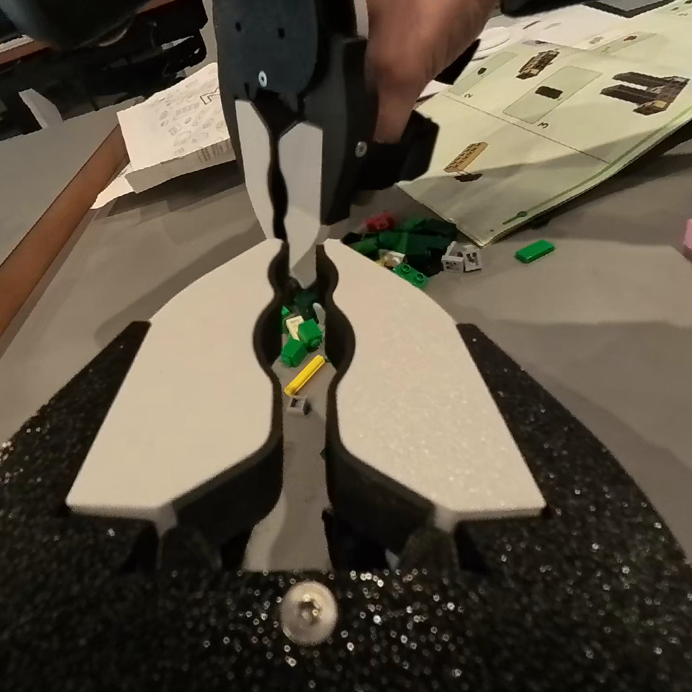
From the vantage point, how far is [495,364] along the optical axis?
91 mm

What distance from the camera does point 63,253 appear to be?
36.9 centimetres

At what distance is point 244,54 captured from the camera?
0.582 feet

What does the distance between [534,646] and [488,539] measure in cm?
1.3

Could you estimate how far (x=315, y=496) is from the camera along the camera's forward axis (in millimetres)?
183

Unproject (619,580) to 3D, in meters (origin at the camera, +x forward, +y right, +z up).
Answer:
(0.064, 0.031, -0.026)

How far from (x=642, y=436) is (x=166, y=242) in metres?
0.30

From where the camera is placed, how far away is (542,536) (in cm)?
6.8

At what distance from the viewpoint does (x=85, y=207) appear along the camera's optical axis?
41.4cm

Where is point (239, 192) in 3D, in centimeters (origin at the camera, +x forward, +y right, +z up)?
(36.7, -8.7, 12.6)

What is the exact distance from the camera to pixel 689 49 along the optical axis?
34.2 cm

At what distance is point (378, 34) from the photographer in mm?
175

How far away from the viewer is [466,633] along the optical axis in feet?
0.18

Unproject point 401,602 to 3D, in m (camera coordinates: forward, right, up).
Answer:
(0.056, 0.005, -0.026)
